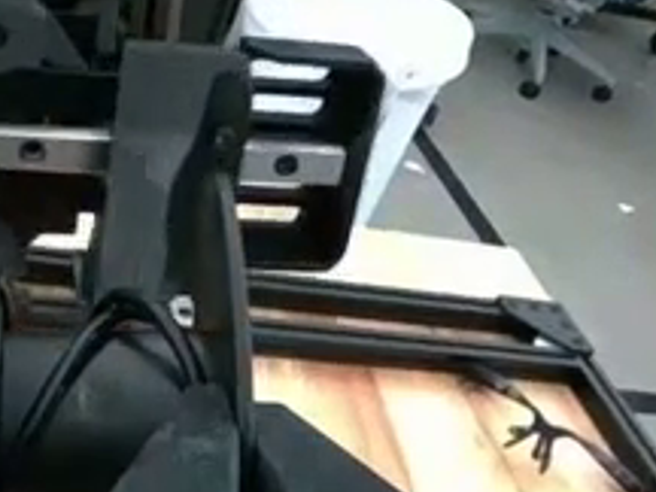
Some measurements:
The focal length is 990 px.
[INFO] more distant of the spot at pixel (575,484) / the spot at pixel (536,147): spot at pixel (536,147)
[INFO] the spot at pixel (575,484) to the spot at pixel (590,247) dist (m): 2.22
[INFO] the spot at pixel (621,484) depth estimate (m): 0.72
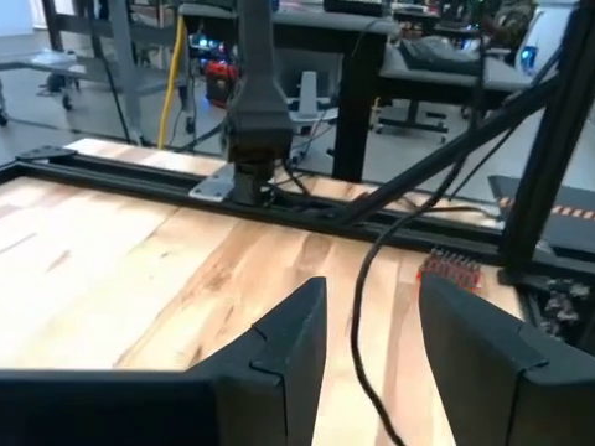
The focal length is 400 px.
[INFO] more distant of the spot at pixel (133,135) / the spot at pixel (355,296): spot at pixel (133,135)
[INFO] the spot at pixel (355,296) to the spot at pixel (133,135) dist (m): 2.75
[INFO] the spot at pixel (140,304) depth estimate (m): 0.41
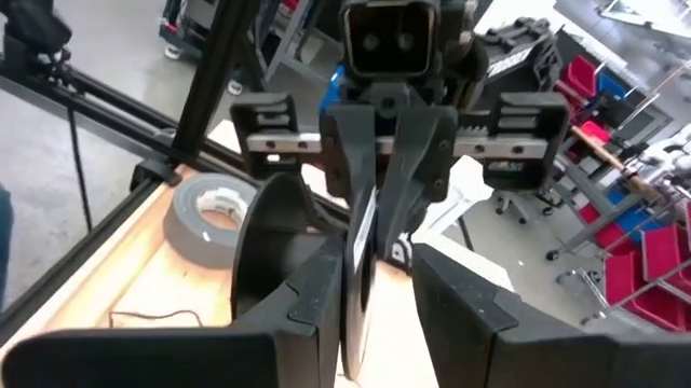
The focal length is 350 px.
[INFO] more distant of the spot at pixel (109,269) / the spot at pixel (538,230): spot at pixel (538,230)
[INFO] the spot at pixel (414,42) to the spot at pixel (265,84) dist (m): 0.35
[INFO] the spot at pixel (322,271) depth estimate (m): 0.08
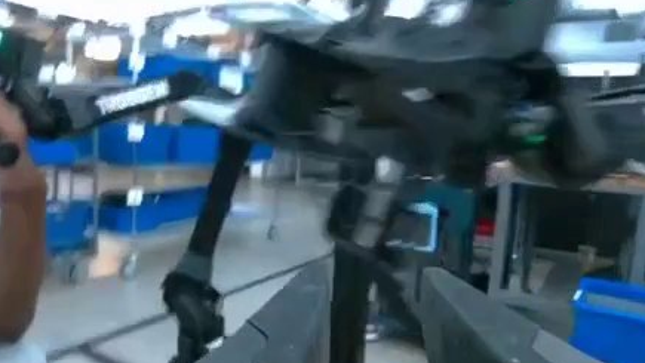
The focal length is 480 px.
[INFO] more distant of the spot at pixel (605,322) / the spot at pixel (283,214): spot at pixel (283,214)
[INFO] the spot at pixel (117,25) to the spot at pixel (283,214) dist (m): 2.60
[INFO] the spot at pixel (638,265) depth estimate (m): 2.51
